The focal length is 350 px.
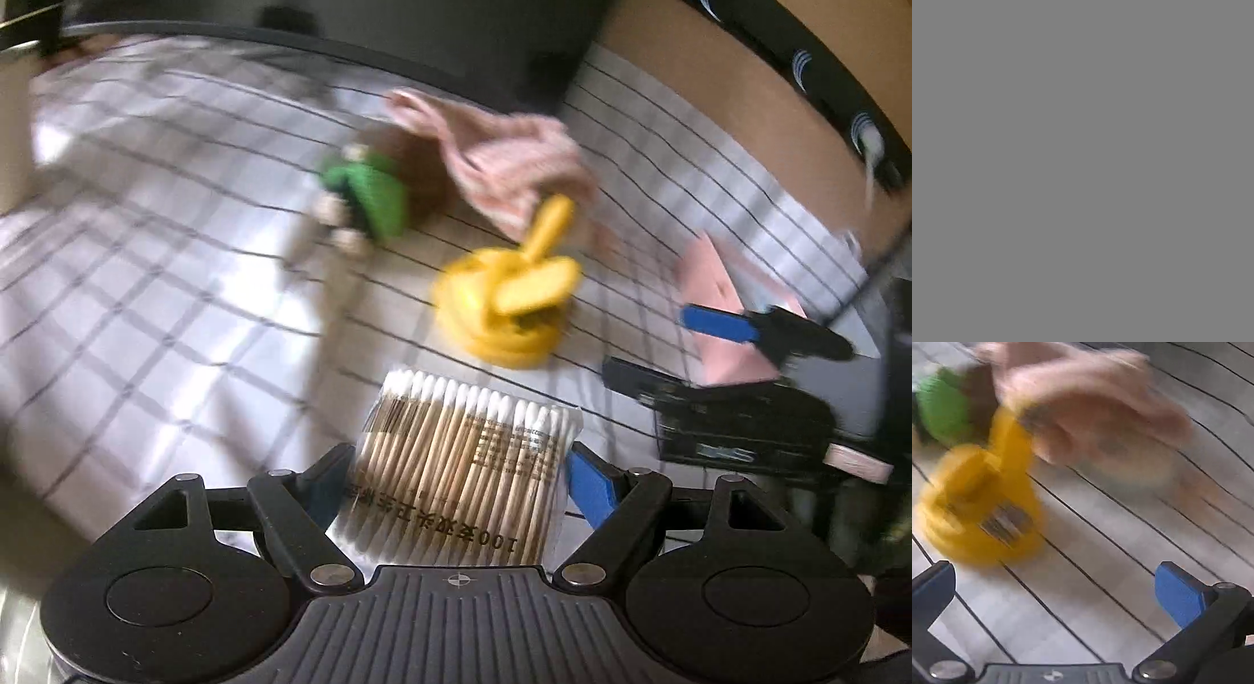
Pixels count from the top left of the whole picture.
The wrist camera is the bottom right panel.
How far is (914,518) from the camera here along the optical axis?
0.804 ft

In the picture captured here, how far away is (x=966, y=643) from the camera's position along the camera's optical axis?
186 mm

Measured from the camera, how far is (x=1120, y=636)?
212 mm

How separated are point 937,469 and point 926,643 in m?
0.256

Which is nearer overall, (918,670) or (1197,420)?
(918,670)

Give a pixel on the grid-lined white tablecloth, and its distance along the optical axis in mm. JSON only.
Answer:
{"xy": [1096, 589], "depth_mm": 234}

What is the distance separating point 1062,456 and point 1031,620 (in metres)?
0.136

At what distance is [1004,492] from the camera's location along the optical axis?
0.215 metres

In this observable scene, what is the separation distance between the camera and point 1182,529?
0.964 ft

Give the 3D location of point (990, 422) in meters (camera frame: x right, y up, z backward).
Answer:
(-0.086, 0.084, -0.317)

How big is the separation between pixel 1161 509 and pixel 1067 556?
0.104 m

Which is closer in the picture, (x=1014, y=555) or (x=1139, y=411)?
(x=1014, y=555)

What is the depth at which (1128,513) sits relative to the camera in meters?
0.294

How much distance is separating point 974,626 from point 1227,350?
0.378 metres

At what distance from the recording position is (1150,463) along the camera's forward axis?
300 mm

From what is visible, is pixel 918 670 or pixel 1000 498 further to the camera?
pixel 1000 498

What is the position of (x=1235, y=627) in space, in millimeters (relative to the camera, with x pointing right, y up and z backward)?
(36, -27, -75)

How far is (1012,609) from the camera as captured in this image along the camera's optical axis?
0.693 ft
